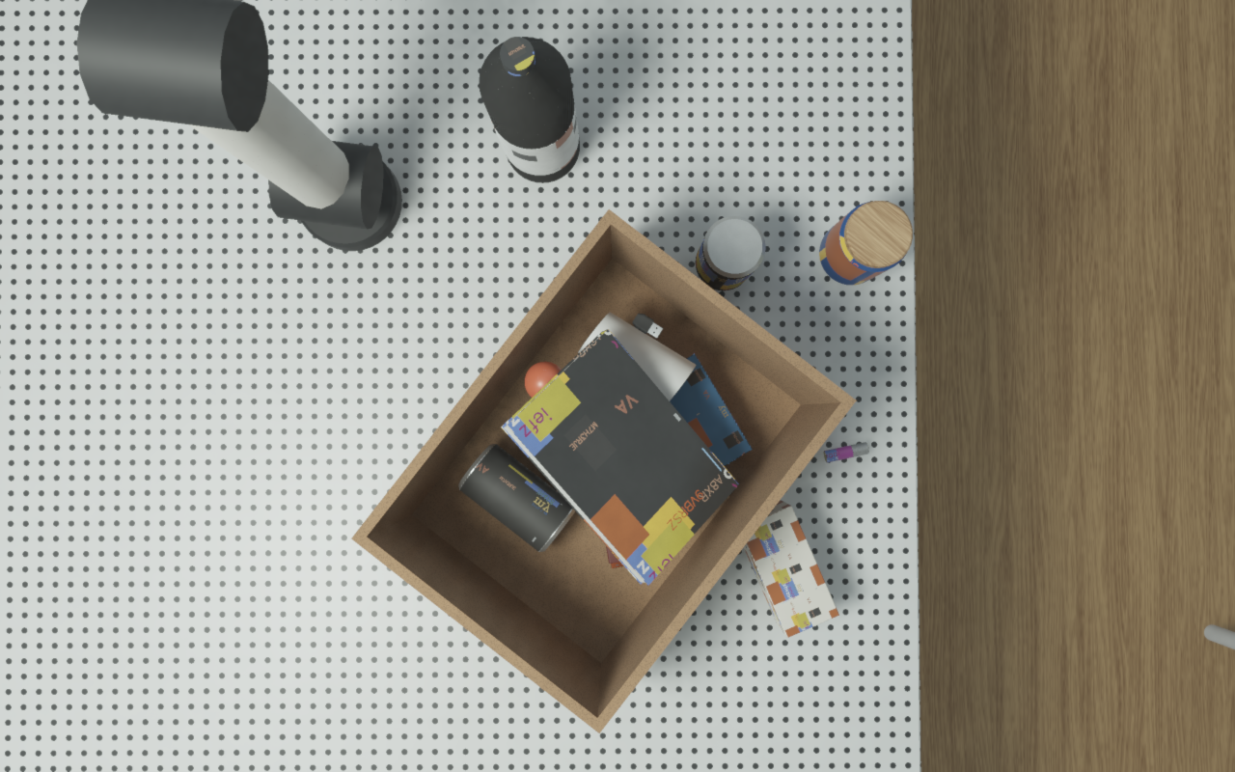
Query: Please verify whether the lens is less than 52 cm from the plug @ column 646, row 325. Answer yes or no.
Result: no
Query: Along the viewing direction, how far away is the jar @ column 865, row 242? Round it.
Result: roughly 107 cm
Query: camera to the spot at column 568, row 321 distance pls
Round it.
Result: roughly 121 cm
